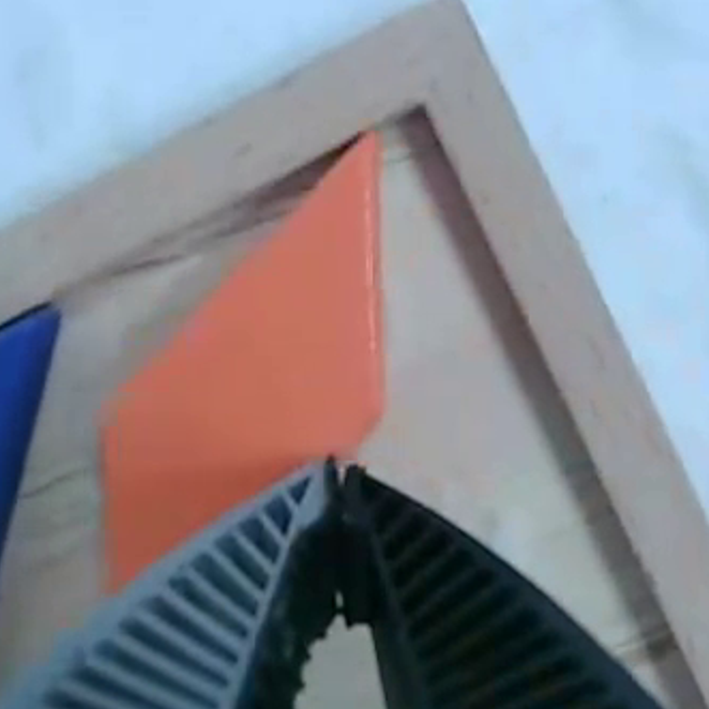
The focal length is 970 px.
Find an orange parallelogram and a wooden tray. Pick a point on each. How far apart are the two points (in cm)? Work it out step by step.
Orange parallelogram: pixel (266, 386), depth: about 11.7 cm
Wooden tray: pixel (523, 429), depth: about 11.8 cm
Gap in the image plane: about 3.1 cm
Depth gap = 11.8 - 11.7 = 0.1 cm
Straight-line distance = sqrt(gap in the image plane^2 + depth gap^2) = sqrt(3.1^2 + 0.1^2) = 3.1 cm
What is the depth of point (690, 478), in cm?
11.9
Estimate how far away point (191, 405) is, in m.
0.117
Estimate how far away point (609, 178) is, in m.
0.112
